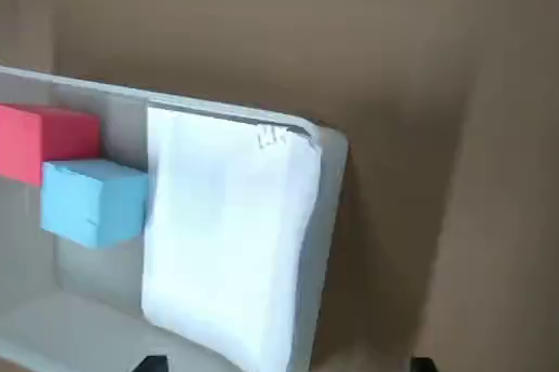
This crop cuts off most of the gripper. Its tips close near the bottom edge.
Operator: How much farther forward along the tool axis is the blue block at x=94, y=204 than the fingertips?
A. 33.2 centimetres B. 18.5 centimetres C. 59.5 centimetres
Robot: B. 18.5 centimetres
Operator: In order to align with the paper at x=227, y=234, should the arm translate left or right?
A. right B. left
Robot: B. left
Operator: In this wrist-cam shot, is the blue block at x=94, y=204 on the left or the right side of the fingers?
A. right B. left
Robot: B. left
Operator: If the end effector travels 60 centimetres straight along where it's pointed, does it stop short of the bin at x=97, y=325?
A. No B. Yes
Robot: A. No
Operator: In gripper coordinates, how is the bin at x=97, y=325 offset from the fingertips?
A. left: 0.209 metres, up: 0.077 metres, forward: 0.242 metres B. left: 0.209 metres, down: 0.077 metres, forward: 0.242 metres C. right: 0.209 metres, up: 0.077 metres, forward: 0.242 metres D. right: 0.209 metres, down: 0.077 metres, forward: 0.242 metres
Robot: B. left: 0.209 metres, down: 0.077 metres, forward: 0.242 metres
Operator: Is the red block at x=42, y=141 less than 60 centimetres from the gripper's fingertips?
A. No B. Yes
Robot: B. Yes
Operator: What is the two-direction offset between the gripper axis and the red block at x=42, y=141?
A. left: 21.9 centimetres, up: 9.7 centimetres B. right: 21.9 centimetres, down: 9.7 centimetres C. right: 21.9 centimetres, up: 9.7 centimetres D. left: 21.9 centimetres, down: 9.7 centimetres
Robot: A. left: 21.9 centimetres, up: 9.7 centimetres
